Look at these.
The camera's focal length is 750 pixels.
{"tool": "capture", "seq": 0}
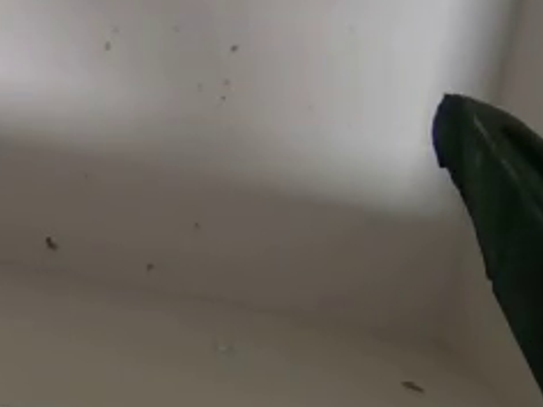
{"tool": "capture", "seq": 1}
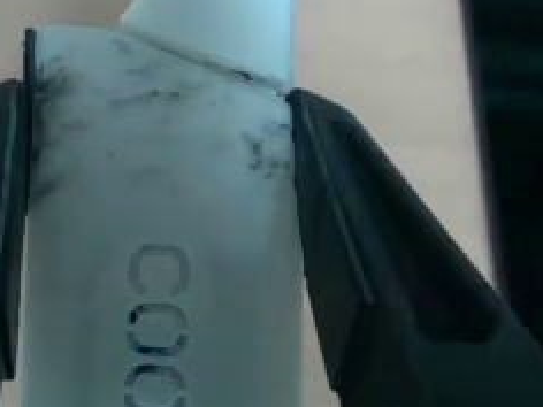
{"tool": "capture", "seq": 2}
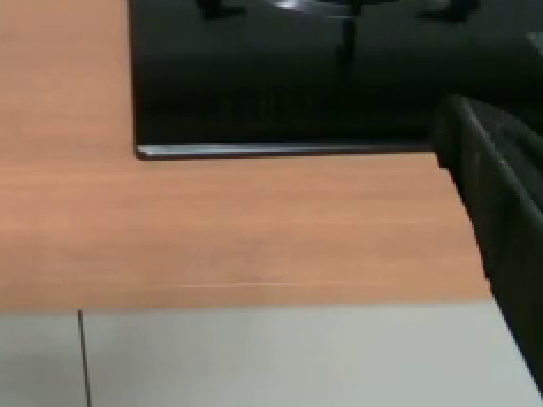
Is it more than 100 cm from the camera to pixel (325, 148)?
No

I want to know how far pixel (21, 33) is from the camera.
It's about 49.6 cm away.

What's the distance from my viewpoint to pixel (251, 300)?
Roughly 40.0 cm.

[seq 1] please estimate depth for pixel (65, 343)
Depth: 11.1 cm.

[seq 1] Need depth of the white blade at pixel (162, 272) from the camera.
Depth: 11.4 cm.

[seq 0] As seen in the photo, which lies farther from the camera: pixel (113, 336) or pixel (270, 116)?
Pixel (270, 116) is more distant.

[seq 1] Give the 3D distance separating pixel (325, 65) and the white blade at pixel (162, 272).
Best guess: 22.0 cm.

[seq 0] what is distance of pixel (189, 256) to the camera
35.8 cm.

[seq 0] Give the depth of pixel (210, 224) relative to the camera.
It's about 35.9 cm away.

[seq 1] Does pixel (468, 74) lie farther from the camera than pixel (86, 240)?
Yes

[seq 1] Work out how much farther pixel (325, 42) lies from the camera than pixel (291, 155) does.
It's 20.1 cm farther away.

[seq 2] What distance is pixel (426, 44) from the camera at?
53.9 cm, roughly.

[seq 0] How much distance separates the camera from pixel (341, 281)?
About 37.7 cm from the camera.

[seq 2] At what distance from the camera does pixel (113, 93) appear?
Around 46.6 cm.

